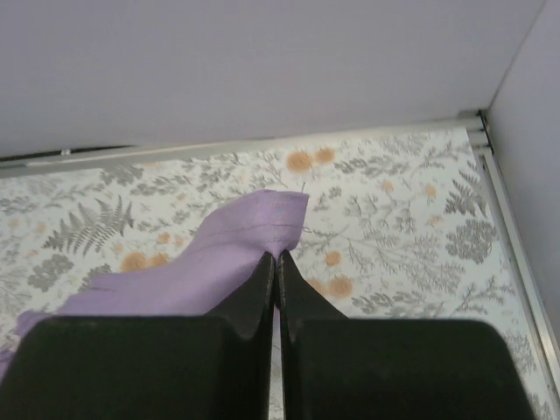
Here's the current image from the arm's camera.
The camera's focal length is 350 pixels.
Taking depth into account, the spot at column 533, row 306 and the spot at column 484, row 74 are 305 mm apart.
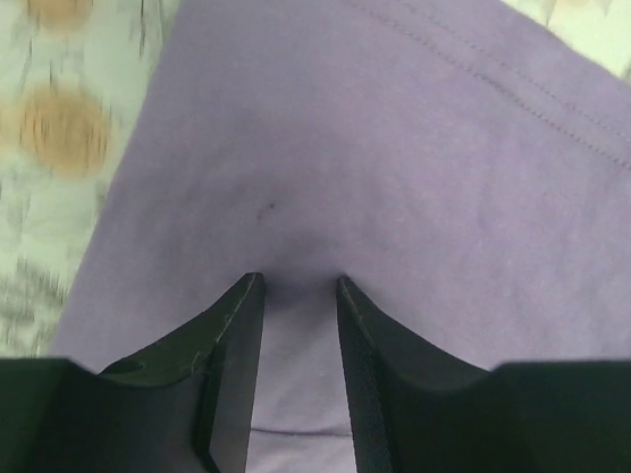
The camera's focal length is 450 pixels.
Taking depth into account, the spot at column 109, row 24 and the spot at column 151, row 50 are 14 mm apart.
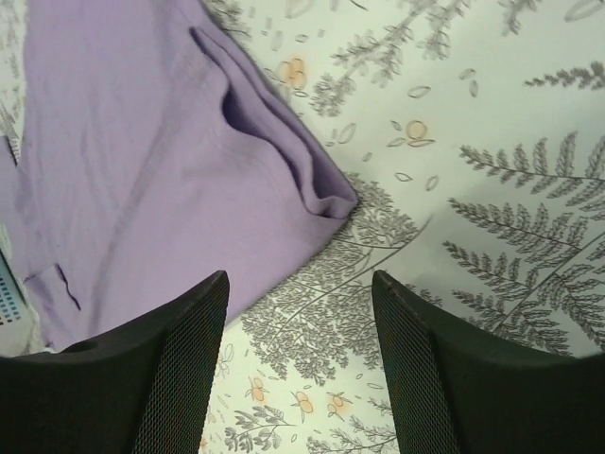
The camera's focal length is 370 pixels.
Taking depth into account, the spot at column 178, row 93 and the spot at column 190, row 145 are 32 mm apart.
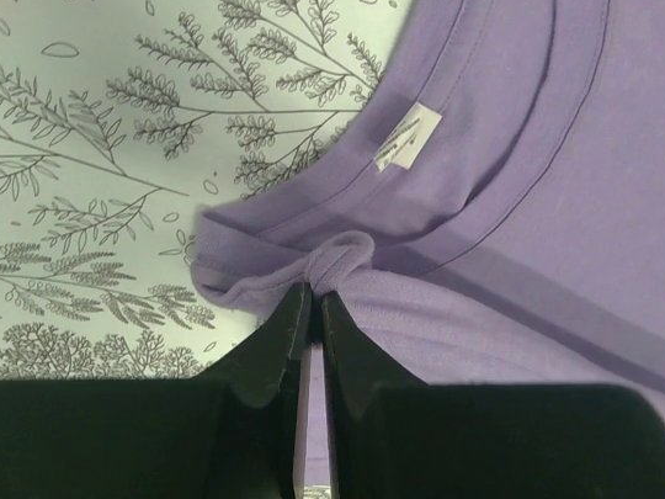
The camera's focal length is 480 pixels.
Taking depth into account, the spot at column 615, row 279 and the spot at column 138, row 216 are 238 mm apart.
